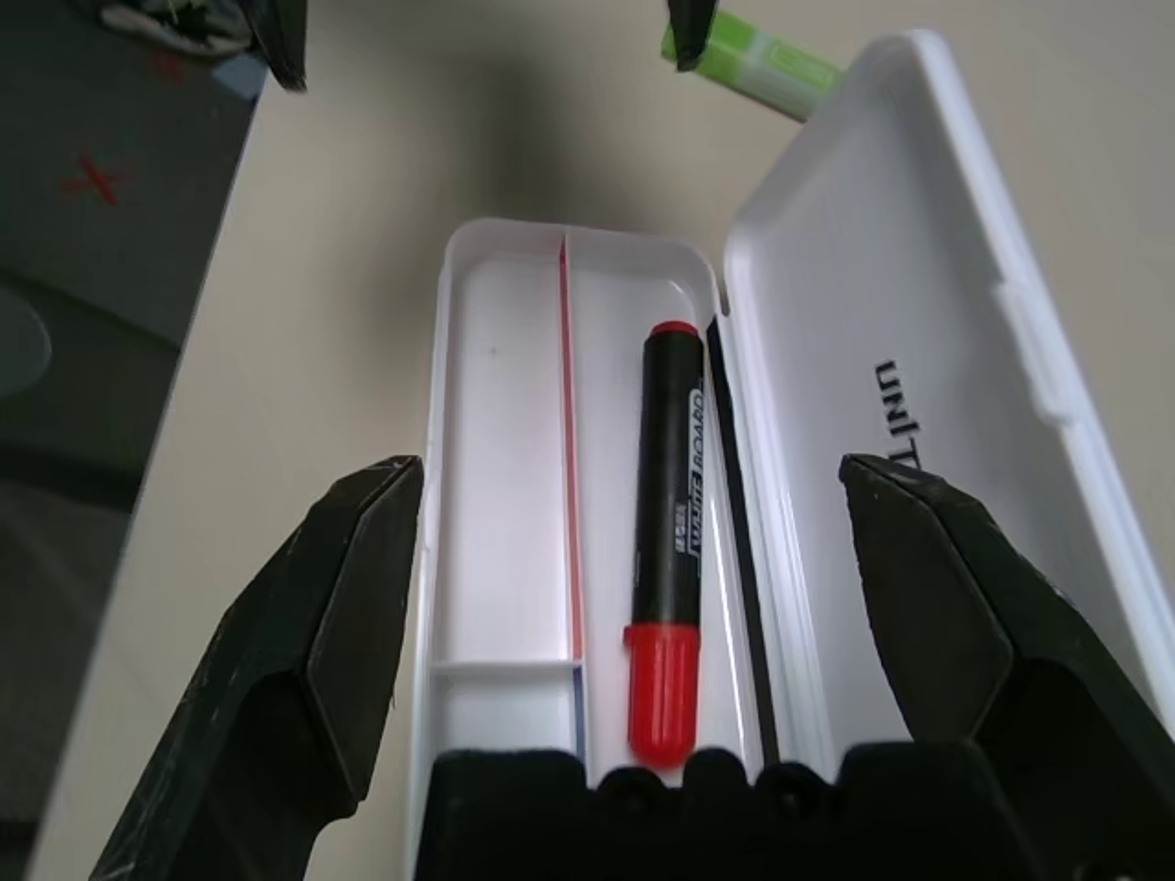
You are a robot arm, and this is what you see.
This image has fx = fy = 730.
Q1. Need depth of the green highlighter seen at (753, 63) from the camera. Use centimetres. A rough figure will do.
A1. 29cm.

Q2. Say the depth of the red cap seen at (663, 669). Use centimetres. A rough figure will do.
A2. 17cm.

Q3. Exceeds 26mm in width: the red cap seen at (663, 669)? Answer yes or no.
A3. No.

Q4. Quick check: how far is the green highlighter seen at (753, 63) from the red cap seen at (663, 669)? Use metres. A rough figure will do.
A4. 0.24m.

